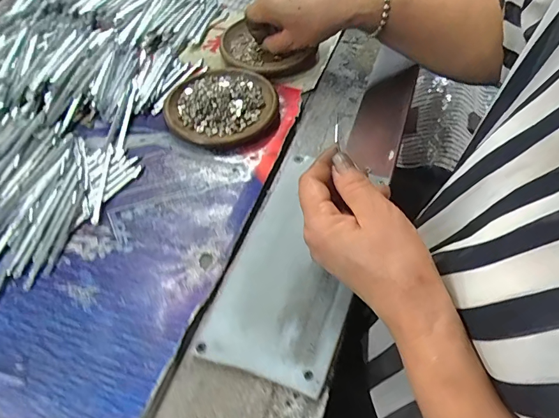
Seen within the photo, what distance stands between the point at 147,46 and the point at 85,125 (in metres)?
0.129

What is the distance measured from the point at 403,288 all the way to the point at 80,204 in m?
0.279

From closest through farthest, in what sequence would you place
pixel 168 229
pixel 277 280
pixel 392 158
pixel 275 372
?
1. pixel 275 372
2. pixel 277 280
3. pixel 168 229
4. pixel 392 158

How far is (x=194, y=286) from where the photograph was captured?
31.2cm

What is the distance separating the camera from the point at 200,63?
471 millimetres

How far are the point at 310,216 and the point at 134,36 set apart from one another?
368 millimetres

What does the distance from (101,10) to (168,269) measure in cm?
36.4

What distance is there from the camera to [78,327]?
0.979 feet

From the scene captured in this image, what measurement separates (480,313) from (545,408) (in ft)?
0.159

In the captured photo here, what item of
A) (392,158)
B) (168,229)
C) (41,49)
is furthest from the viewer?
(41,49)

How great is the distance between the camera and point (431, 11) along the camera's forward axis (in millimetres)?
391

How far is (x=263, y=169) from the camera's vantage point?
1.220 ft

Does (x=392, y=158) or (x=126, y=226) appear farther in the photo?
(x=392, y=158)

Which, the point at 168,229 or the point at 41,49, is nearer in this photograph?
the point at 168,229

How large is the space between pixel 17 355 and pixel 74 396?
0.056 metres

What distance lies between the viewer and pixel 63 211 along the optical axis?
0.345 metres

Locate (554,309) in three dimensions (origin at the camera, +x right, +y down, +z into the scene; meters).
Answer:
(0.119, 0.043, 0.173)

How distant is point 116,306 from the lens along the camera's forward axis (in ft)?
1.008

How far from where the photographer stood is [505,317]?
197 mm

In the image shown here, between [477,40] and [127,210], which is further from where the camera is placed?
[477,40]

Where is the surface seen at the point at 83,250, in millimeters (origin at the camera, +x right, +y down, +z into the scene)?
(-163, 34, 334)

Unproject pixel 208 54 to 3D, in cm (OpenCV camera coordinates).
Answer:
(-8.7, -18.8, 48.6)

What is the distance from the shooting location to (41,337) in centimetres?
29.4
